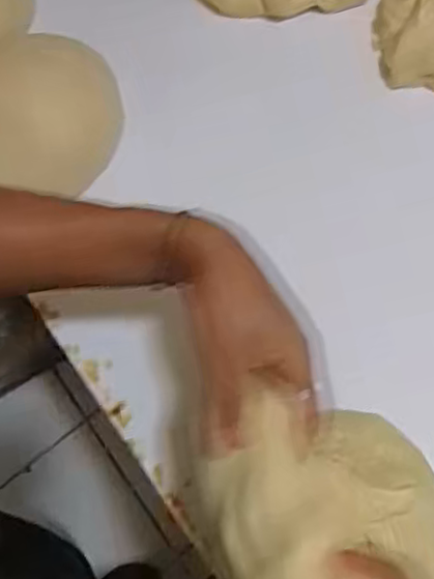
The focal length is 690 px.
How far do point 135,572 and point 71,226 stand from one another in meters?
0.98

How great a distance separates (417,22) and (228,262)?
35.5cm

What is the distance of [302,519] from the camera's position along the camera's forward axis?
35.3cm

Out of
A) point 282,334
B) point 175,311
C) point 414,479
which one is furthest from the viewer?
point 175,311

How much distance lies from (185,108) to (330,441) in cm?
78.9

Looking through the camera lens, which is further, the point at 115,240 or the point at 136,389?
the point at 136,389

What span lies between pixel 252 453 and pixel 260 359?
48mm

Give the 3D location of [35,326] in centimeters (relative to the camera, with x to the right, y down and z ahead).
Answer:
(-34.8, 6.6, 141.1)

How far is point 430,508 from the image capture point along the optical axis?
1.507 feet

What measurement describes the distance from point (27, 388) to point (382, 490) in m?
1.05

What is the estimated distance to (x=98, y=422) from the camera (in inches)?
53.41

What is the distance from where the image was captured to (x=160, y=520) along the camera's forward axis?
128.9 cm

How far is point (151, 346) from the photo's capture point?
0.58 meters

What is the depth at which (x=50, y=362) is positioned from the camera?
1400mm

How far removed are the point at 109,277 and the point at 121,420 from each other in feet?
0.60

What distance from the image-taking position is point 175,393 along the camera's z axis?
56.3 centimetres

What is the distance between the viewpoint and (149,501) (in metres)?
1.30

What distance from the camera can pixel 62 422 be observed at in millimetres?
1372

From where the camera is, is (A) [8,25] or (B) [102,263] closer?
(B) [102,263]

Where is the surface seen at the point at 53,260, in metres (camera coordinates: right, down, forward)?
(-0.092, -0.018, 0.408)

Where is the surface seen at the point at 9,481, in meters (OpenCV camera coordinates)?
(-0.367, 0.337, 1.350)

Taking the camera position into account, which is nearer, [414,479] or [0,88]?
[414,479]

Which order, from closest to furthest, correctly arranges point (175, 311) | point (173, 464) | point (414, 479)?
1. point (414, 479)
2. point (173, 464)
3. point (175, 311)
